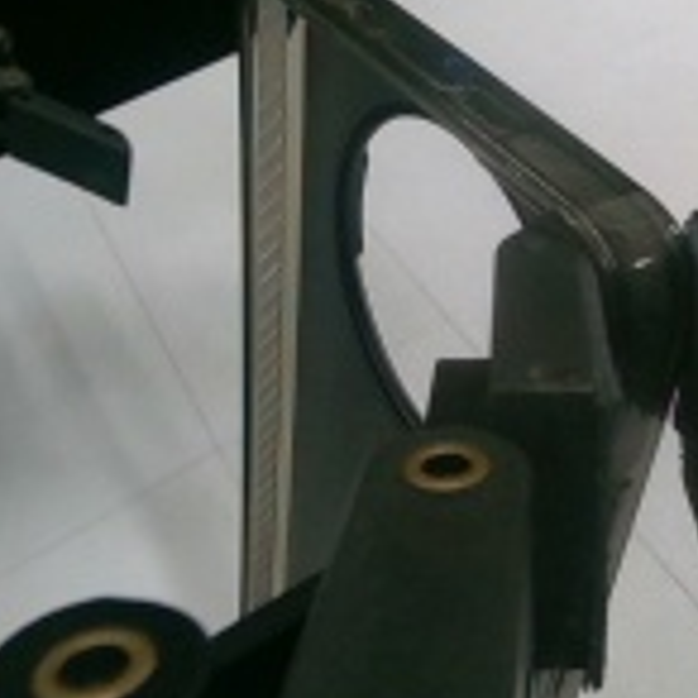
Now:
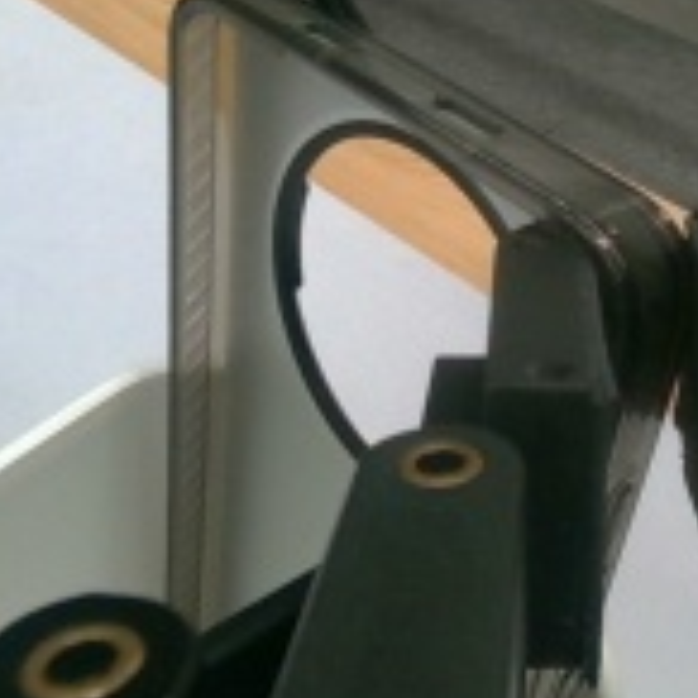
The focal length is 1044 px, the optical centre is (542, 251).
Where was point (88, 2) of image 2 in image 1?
out of view
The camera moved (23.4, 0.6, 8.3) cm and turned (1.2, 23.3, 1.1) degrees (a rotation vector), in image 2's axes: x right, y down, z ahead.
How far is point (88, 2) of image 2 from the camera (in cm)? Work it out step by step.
Match in image 1: out of view, so can't triangulate
Estimated depth ~ 46.3 cm
